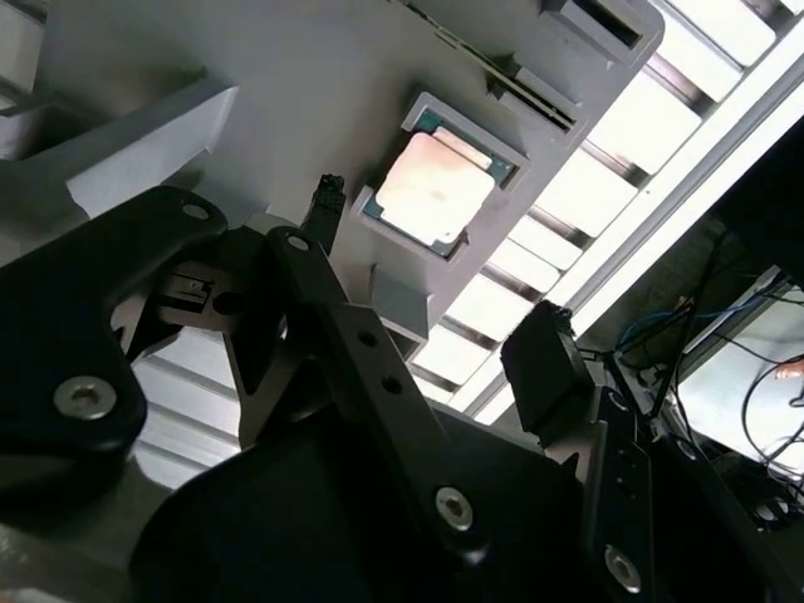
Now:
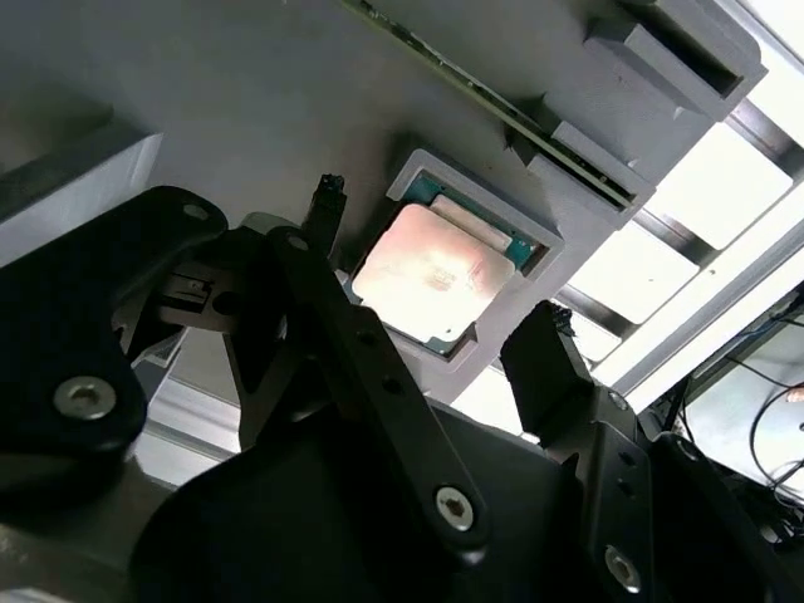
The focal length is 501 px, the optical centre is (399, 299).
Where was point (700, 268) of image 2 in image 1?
[638, 190]
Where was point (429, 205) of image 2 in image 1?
[431, 134]
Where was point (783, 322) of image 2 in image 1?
[768, 298]
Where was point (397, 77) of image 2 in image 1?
[409, 41]
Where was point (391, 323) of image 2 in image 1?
[403, 228]
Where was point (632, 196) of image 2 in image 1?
[574, 121]
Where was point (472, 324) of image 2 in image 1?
[465, 229]
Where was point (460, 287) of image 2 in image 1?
[455, 197]
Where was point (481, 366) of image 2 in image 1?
[474, 269]
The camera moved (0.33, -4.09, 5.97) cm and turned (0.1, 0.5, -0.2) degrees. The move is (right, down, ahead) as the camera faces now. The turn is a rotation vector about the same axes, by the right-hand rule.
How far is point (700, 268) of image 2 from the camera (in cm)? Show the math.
Match in image 1: (638, 190)
Lens distortion: small
With the camera's turn undone = (638, 190) rotated by (-0.1, -0.5, 0.2) degrees = (633, 192)
Disparity in y = 192 − 268 = -76 px
Pixels from centre = 192 − 299 = -107 px
Depth = (focal length × move down − pixels from centre × move ahead) / disparity = (501 × (-4.09) − (-107) × 5.97) / (-76) = (-2049.09 − (-638.79)) / (-76) = -1410.3 / (-76) = 18.6 cm
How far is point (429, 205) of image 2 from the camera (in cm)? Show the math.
Match in image 1: (431, 134)
Lens distortion: small
With the camera's turn undone = (431, 134) rotated by (-0.1, -0.5, 0.2) degrees = (427, 135)
Disparity in y = 135 − 205 = -70 px
Pixels from centre = 135 − 299 = -164 px
Depth = (focal length × move down − pixels from centre × move ahead) / disparity = (501 × (-4.09) − (-164) × 5.97) / (-70) = (-2049.09 − (-979.08)) / (-70) = -1070.01 / (-70) = 15.3 cm
